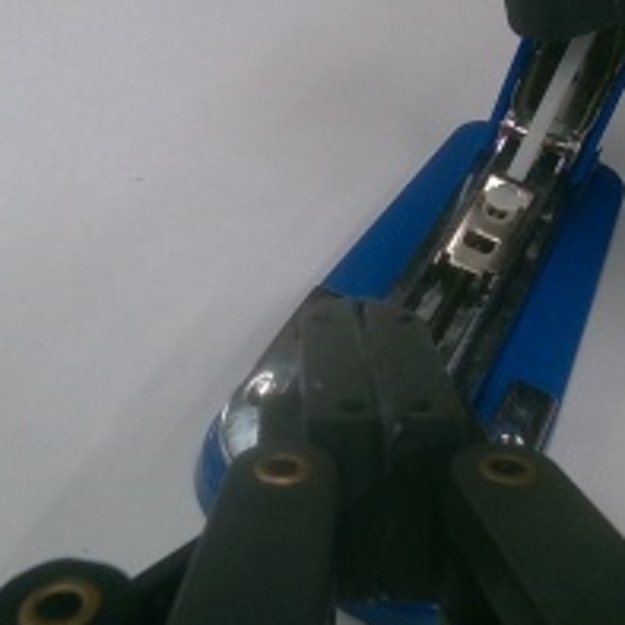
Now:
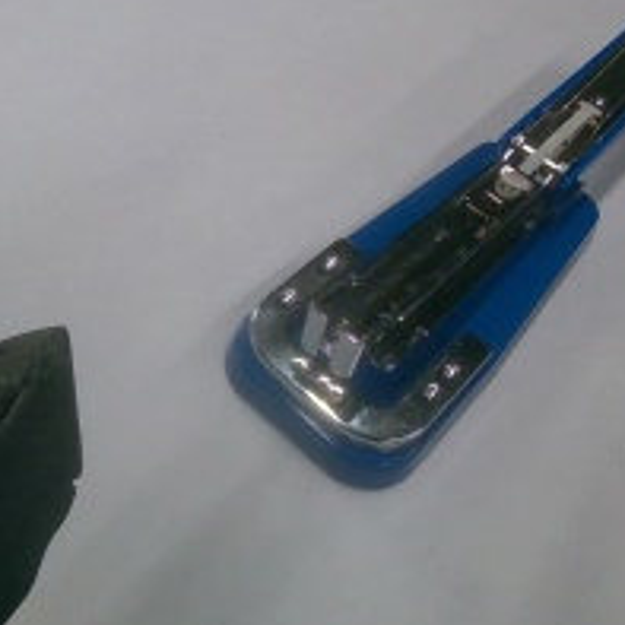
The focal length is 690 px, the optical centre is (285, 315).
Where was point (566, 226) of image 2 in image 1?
[590, 207]
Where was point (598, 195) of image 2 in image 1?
[616, 159]
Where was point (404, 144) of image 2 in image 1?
[366, 148]
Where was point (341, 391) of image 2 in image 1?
hidden
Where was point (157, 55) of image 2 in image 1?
[45, 102]
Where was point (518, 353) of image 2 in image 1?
[577, 384]
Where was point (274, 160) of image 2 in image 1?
[212, 200]
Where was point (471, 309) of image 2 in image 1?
[508, 343]
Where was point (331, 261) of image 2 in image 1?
[309, 321]
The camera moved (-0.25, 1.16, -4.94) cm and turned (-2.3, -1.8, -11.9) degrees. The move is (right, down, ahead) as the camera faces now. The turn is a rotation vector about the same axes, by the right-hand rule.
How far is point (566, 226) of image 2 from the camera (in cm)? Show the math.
Match in image 1: (590, 207)
Lens distortion: small
Corrected for the turn = (590, 207) rotated by (2.3, 1.8, 11.9) degrees = (637, 246)
Disparity in x = 637 - 566 = 71 px
Pixels from centre = 637 - 285 = 352 px
Depth = (focal length × move right - pixels from centre × move ahead) / disparity = (690 × (-0.25) - 352 × (-4.94)) / 71 = (-172.5 - (-1738.88)) / 71 = 1566.38 / 71 = 22.1 cm
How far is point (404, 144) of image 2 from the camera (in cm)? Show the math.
Match in image 1: (366, 148)
Lens distortion: small
Corrected for the turn = (366, 148) rotated by (2.3, 1.8, 11.9) degrees = (425, 141)
Disparity in x = 425 - 404 = 21 px
Pixels from centre = 425 - 285 = 140 px
Depth = (focal length × move right - pixels from centre × move ahead) / disparity = (690 × (-0.25) - 140 × (-4.94)) / 21 = (-172.5 - (-691.6)) / 21 = 519.1 / 21 = 24.7 cm
